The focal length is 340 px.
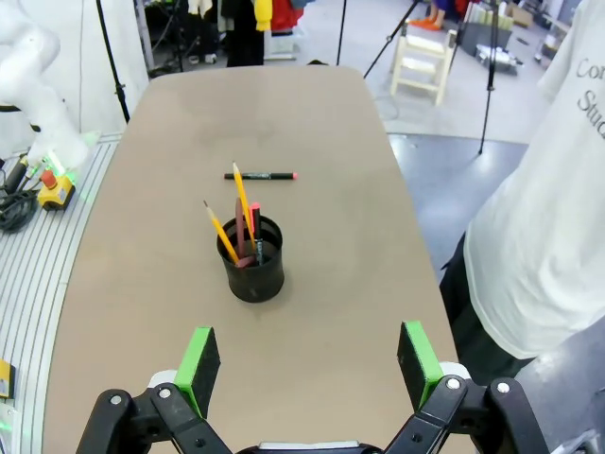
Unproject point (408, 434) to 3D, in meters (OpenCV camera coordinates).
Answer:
(0.028, 0.051, 0.076)

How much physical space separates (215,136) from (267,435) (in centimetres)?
57.9

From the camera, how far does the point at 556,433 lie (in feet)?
3.525

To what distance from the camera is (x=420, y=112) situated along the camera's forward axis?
245.6cm

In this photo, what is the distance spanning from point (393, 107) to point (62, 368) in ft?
8.610

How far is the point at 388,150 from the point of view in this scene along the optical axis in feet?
2.248

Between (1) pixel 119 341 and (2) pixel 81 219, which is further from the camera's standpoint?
(2) pixel 81 219

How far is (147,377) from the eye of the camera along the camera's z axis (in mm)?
405

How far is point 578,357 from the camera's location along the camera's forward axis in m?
1.291

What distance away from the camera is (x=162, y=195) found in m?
0.595

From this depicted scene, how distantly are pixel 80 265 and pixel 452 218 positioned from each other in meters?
1.819

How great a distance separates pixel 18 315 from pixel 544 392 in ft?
6.494

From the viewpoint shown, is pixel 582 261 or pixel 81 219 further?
pixel 81 219

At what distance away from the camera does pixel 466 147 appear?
7.337ft

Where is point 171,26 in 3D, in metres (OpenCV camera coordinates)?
(-1.263, -2.062, 2.727)

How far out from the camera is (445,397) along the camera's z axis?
8.8cm

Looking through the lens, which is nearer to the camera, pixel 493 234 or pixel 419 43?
pixel 493 234

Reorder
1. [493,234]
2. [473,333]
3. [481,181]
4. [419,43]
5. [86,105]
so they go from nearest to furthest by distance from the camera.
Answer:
[493,234]
[473,333]
[86,105]
[481,181]
[419,43]

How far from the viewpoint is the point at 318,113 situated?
0.756 meters

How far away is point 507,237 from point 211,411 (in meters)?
0.527

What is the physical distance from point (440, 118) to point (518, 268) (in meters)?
2.292

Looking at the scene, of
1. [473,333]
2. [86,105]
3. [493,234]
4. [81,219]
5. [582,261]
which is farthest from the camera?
[86,105]

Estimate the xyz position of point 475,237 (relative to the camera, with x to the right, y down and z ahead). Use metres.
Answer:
(0.351, 0.001, 0.628)
